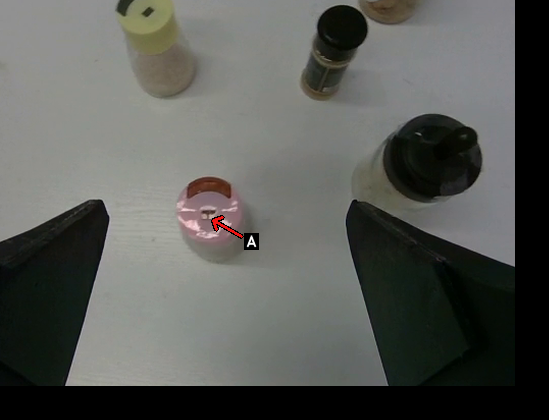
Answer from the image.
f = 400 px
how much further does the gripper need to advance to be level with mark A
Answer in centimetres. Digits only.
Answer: 6.1
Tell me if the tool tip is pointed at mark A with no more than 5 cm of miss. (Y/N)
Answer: N
